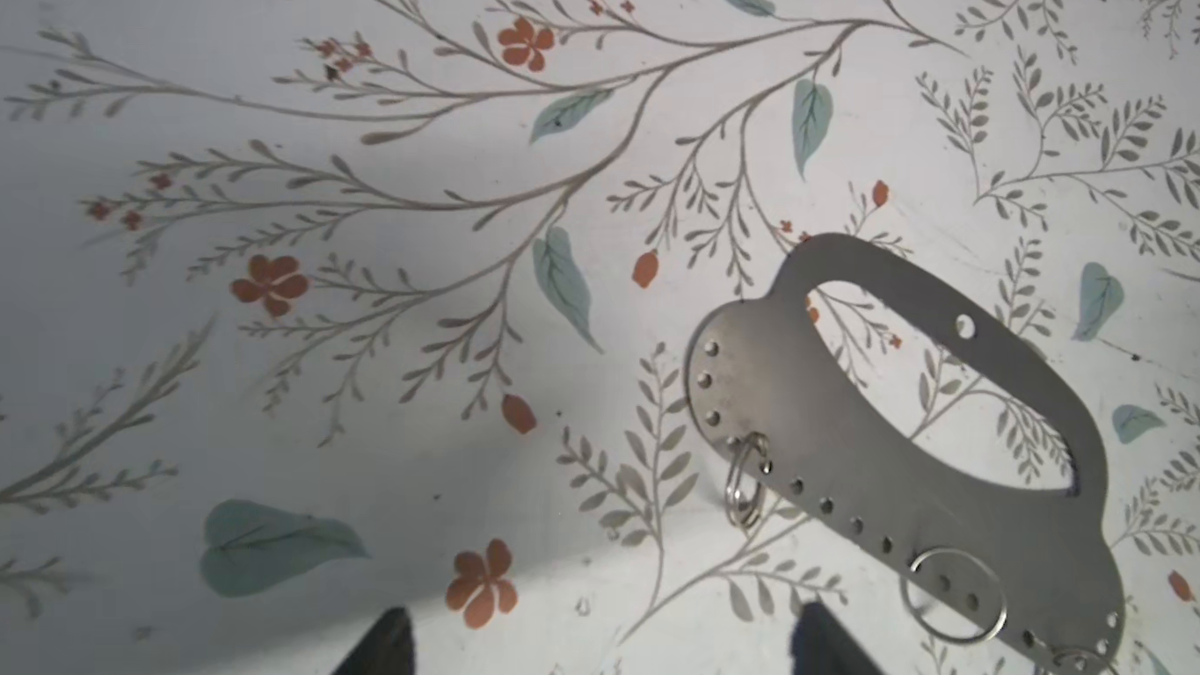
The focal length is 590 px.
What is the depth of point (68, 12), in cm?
13.9
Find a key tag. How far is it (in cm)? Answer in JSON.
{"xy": [1002, 551], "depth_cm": 17.3}
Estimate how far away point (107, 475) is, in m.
0.122
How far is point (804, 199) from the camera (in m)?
0.182
